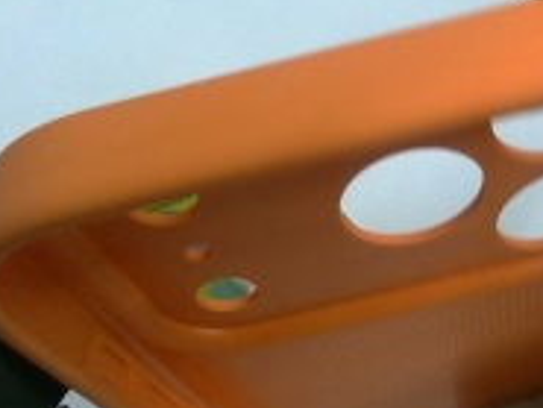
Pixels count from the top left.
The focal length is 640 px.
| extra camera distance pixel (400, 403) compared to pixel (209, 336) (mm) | 24 |
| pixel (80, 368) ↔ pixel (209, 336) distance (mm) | 17 |
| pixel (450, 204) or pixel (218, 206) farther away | pixel (450, 204) |
